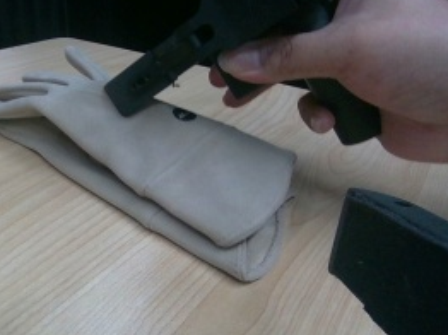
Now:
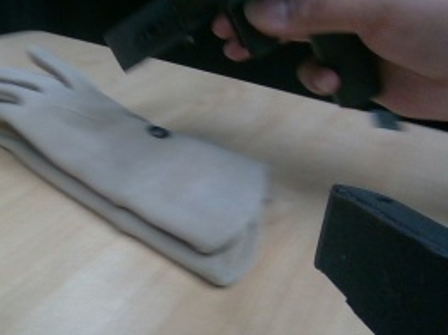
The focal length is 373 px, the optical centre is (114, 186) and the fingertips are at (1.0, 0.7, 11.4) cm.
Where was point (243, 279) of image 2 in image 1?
[268, 277]
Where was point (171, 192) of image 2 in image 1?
[192, 181]
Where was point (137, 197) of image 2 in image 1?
[159, 186]
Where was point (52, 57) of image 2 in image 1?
[82, 55]
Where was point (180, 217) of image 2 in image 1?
[199, 207]
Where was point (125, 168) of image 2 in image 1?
[148, 155]
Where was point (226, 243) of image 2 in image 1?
[246, 237]
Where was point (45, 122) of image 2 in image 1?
[75, 111]
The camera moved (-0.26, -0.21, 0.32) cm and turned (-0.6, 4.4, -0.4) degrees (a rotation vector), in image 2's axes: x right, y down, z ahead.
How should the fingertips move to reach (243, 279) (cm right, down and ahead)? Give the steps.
Match in image 1: (268, 277)
Lens distortion: small
With the camera's turn undone = (268, 277) rotated by (0.6, -4.4, 0.4) degrees = (235, 271)
Shift in x = 235 - 243 = -8 px, too small to triangulate
Depth by eye ~ 17.6 cm
Right of the camera = (x - centre x) * depth / focal length = (243 - 114) * 17.6 / 373 = 6.1 cm
Down from the camera = (y - centre y) * depth / focal length = (279 - 186) * 17.6 / 373 = 4.4 cm
Offset = (right, down, depth) - fingertips = (6.1, 4.4, 17.6) - (1.0, 0.7, 11.4) = (5.1, 3.7, 6.2) cm
If I closed now, would that point be between the fingertips? no
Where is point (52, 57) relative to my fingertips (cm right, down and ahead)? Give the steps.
Match in image 1: (82, 55)
Lens distortion: small
With the camera's turn undone = (82, 55) rotated by (0.6, -4.4, 0.4) degrees = (54, 49)
Shift in y = 49 - 57 = -8 px, too small to triangulate
Depth by eye ~ 29.0 cm
Right of the camera = (x - centre x) * depth / focal length = (52 - 114) * 29.0 / 373 = -4.8 cm
Down from the camera = (y - centre y) * depth / focal length = (57 - 186) * 29.0 / 373 = -10.0 cm
Offset = (right, down, depth) - fingertips = (-4.8, -10.0, 29.0) - (1.0, 0.7, 11.4) = (-5.8, -10.7, 17.6) cm
If I closed now, would that point be between the fingertips? no
